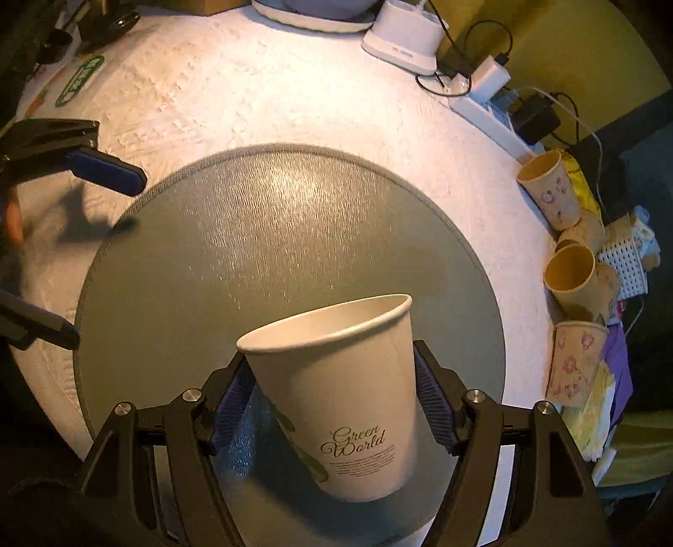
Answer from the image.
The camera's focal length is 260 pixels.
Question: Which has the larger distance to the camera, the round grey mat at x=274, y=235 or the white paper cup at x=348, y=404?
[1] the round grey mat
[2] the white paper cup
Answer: 1

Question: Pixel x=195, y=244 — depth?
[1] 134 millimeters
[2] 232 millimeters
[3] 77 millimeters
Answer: 1

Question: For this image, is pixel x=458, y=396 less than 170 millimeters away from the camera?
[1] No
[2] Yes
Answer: 2

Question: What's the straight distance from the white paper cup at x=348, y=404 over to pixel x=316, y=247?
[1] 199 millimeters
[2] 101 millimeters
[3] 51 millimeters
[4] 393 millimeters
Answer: 2

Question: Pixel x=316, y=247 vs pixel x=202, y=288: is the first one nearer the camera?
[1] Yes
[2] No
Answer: 2

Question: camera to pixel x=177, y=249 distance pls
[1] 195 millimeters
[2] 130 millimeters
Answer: 2

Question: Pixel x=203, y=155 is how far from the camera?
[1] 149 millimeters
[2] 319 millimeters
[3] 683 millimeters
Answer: 1

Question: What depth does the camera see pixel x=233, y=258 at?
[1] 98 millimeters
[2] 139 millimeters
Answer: 2

